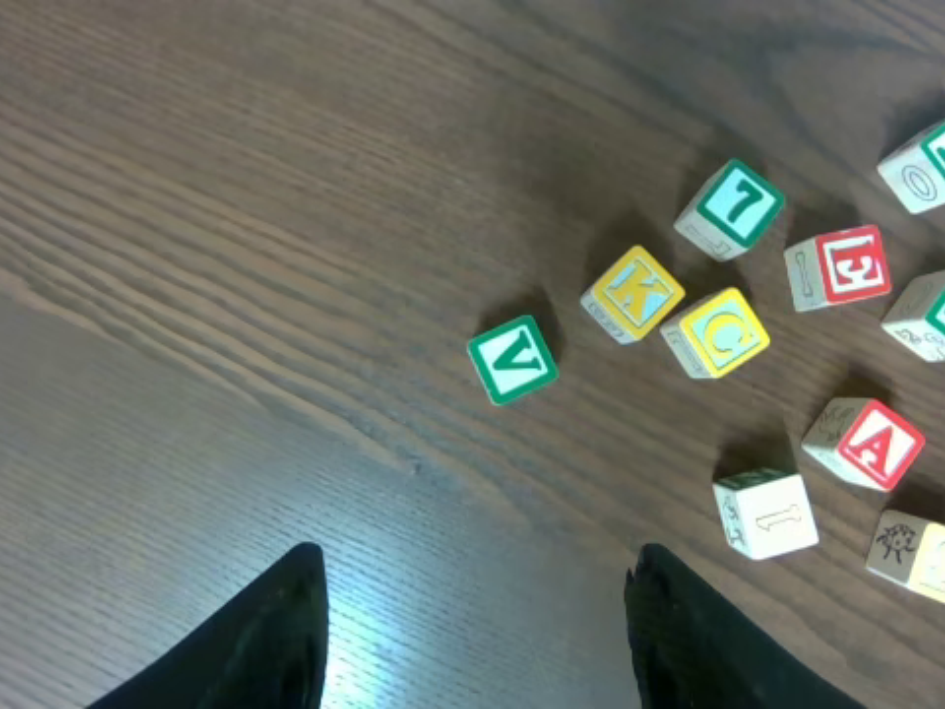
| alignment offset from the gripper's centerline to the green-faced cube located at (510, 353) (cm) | 1.6 right, 4.6 down |
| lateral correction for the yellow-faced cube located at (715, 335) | right |
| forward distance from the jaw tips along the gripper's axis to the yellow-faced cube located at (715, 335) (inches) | 6.9 |
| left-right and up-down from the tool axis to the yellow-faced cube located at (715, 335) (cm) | 10.3 right, 3.9 down |
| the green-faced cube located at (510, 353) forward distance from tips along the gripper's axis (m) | 0.172 |
